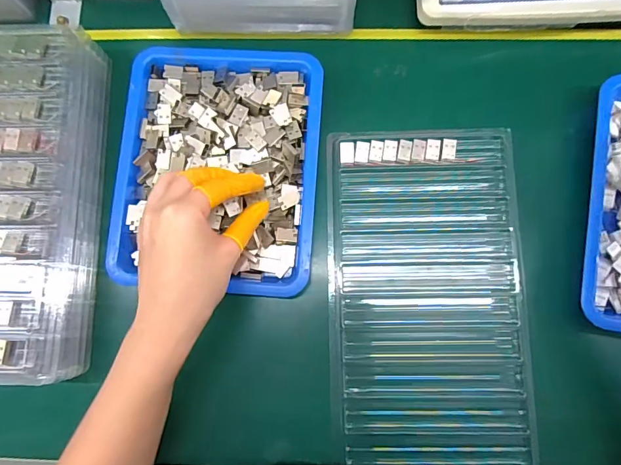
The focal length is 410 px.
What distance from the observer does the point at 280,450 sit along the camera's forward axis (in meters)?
0.335

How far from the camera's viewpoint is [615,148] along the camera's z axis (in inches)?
13.99

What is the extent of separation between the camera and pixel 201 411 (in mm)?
344

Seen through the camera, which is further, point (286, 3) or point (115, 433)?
point (286, 3)

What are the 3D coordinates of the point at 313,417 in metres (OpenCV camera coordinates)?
(0.002, 0.156, 0.341)

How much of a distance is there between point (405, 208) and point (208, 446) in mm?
265

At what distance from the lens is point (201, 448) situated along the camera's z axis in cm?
33.4

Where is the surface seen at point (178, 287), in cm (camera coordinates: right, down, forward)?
(-8.4, 3.5, 25.8)

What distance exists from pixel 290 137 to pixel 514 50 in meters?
0.242

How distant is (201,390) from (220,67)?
0.951 feet

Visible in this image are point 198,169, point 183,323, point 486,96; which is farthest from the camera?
point 486,96

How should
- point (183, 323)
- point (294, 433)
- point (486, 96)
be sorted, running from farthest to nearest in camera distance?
point (486, 96) → point (294, 433) → point (183, 323)

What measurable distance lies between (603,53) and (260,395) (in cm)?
46.1

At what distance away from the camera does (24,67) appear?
0.343 m

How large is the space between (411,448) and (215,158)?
0.972 feet

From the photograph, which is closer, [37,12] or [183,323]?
[183,323]

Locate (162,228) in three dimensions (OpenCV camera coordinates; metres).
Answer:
(-0.095, -0.003, 0.261)

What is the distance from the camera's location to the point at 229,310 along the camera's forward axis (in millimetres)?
366

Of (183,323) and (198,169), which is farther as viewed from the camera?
(198,169)

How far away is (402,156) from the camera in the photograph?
36.8cm

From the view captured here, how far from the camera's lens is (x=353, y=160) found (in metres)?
0.371

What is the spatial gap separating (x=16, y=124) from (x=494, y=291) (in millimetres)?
426

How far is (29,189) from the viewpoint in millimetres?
330
